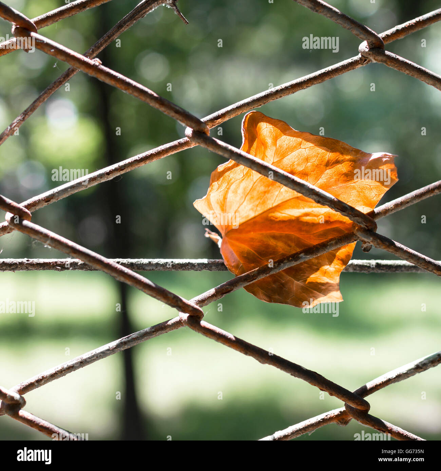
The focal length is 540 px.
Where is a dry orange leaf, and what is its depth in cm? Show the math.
Position in the image: (288, 211)
Endpoints: (249, 292), (327, 138)
Size in pixels = √((327 - 249)² + (292 - 138)²) = 173 px
True size ≈ 5.8 cm
Distance from the camera = focal length × true size / size in pixels = 540 × 5.8 / 173 = 18.1 cm
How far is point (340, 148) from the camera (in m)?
0.18
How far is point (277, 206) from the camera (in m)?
0.18
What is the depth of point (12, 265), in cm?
19.0
